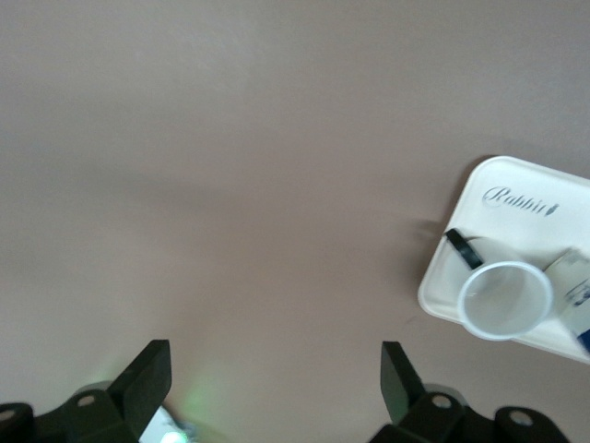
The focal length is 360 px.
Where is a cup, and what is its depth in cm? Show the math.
Location: (504, 299)
Opposite edges: (497, 241), (506, 339)
Span in the image = √((506 - 497)² + (339 - 241)²) = 98 px
Actual span ≈ 11.5 cm
Depth = focal length · actual span / span in the image = 360 · 11.5 / 98 = 42.2 cm
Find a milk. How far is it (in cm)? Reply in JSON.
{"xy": [576, 291], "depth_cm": 39.4}
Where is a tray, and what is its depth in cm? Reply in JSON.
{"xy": [516, 198], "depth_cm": 42.7}
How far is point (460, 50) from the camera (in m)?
0.390
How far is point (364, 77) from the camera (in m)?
0.410
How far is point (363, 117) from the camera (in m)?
0.423
